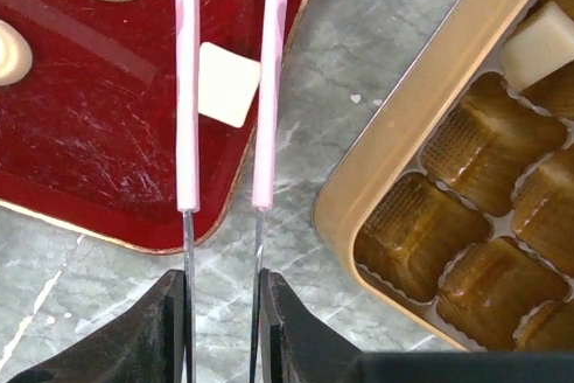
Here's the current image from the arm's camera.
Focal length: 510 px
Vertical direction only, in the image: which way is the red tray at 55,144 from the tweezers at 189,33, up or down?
down
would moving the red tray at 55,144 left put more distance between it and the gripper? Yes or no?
yes
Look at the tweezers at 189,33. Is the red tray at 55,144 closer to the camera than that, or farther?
farther
